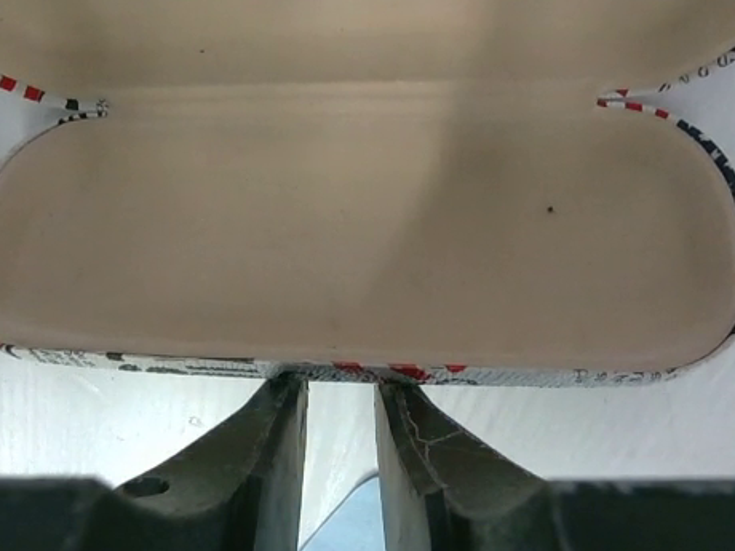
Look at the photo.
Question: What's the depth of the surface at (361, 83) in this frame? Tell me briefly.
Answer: About 140 mm from the camera.

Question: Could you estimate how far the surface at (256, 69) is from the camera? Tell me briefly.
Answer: About 139 mm.

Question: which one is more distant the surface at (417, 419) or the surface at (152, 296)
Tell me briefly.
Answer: Farther: the surface at (152, 296)

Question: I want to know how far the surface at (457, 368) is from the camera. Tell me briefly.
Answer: 115 mm or so.

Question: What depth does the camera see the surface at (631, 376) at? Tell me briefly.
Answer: I'd estimate 114 mm.

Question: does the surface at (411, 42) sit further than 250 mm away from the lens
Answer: no

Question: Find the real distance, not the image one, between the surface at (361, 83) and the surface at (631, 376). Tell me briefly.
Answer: Looks like 82 mm.

